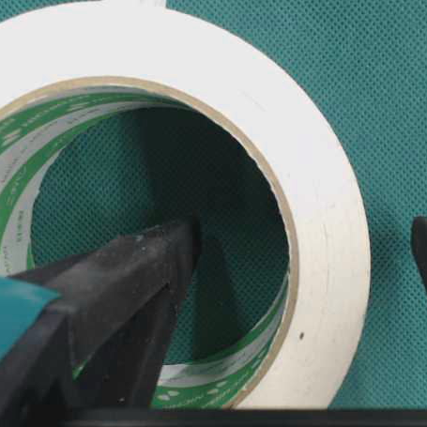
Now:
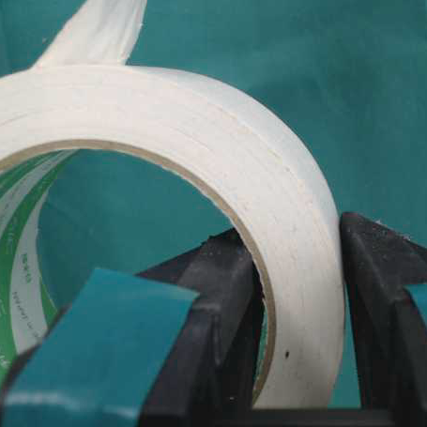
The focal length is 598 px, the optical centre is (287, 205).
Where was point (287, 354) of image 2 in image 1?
moved
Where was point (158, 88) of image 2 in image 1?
moved
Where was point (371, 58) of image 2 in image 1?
out of view
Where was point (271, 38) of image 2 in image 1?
out of view
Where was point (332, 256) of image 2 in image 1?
moved
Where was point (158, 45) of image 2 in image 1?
out of view
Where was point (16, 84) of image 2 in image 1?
moved
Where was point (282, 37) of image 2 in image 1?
out of view
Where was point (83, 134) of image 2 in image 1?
moved
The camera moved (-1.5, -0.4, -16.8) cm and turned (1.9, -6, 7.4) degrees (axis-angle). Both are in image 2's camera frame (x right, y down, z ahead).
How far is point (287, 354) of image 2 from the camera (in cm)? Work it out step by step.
Match in image 1: it moved, so can't triangulate
Estimated depth ≈ 12.9 cm
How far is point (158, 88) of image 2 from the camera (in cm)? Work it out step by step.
Match in image 1: it moved, so can't triangulate
Estimated depth ≈ 11.4 cm
